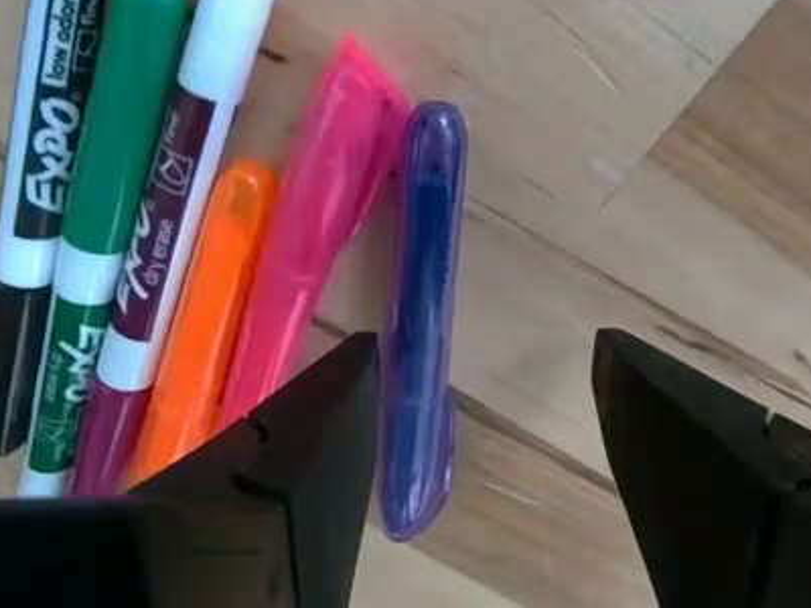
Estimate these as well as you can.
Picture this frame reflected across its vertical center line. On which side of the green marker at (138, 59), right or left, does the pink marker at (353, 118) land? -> left
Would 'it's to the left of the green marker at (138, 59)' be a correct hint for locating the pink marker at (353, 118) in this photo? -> no
